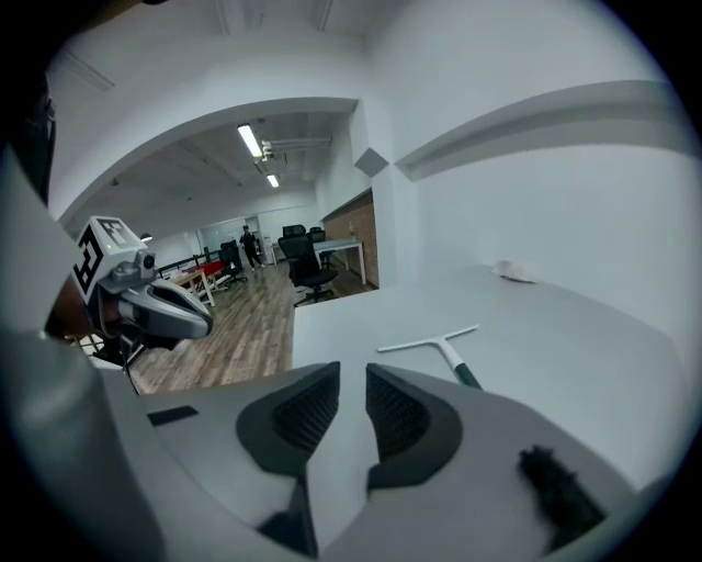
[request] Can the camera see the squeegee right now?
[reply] Yes.
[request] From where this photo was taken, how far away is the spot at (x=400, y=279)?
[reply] Approximately 1.44 metres.
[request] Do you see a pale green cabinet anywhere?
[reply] No.
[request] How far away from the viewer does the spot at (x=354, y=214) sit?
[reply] Approximately 2.73 metres.
